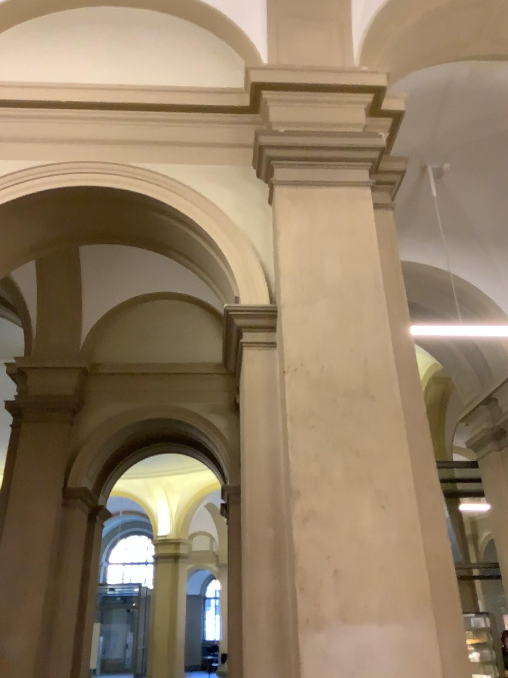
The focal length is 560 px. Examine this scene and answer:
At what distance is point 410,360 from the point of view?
280 centimetres

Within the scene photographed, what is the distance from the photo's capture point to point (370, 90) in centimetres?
349

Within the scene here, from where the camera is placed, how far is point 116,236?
3699 millimetres

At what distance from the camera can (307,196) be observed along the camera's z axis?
3.07 meters

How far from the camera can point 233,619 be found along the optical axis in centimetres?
240

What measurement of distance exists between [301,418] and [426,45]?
3265 mm

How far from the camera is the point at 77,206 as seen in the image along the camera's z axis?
3.41 meters

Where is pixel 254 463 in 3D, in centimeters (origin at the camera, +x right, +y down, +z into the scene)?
(1, 61, 259)

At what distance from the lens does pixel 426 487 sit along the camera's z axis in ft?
8.45

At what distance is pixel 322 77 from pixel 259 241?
1128 millimetres

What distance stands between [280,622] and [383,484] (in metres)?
0.70

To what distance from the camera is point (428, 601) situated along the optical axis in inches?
91.4

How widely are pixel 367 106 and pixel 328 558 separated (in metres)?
2.68

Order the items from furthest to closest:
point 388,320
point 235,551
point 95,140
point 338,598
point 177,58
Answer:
point 177,58
point 95,140
point 388,320
point 235,551
point 338,598

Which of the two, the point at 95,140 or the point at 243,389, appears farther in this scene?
the point at 95,140

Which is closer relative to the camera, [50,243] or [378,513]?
[378,513]

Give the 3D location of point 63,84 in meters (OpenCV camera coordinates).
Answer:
(-1.19, -1.55, 3.50)

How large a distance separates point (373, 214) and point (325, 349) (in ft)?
3.30

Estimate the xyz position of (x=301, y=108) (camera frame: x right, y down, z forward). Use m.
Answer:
(0.30, -1.36, 3.39)

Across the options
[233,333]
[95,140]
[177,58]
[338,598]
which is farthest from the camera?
[177,58]

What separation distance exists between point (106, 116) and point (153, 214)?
719 mm

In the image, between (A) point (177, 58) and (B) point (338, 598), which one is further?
(A) point (177, 58)

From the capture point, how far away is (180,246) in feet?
11.5
